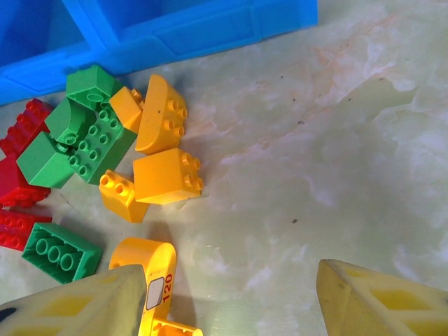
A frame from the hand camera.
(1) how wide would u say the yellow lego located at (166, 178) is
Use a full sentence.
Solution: The width across the yellow lego located at (166, 178) works out to 0.047m.
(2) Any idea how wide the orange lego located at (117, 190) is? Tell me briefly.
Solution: The orange lego located at (117, 190) has a width of 0.042m.
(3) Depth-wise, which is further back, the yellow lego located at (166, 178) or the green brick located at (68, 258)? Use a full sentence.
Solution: Between the yellow lego located at (166, 178) and the green brick located at (68, 258), the greater distance from the camera belongs to the green brick.
